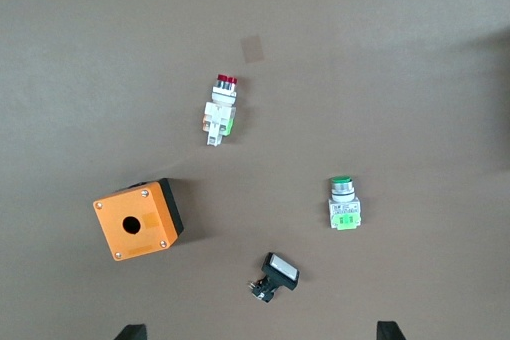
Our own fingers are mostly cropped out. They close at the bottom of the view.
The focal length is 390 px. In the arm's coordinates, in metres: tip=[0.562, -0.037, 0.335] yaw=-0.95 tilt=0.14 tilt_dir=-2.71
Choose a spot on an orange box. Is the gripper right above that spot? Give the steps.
Orange box: at (140, 220)
Where the gripper would land: (288, 174)
Offset right in the image: about -0.168 m
Offset up in the image: about -0.037 m
Image right, in the arm's axes = (cos(yaw), sin(yaw)) = (cos(-0.95), sin(-0.95)) = (0.582, -0.813)
Image up, in the arm's axes = (-sin(yaw), cos(yaw)) = (0.813, 0.582)
Move = offset right * image right + offset up * image up = -0.168 * (0.582, -0.813) + (-0.037) * (0.813, 0.582) = (-0.128, 0.115) m
Target = tip + move = (0.562, -0.037) + (-0.128, 0.115) = (0.434, 0.078) m
Length of the move = sqrt((-0.128)^2 + 0.115^2) = 0.172 m
Lined up (within 0.02 m)? 0.172 >= 0.02, so no
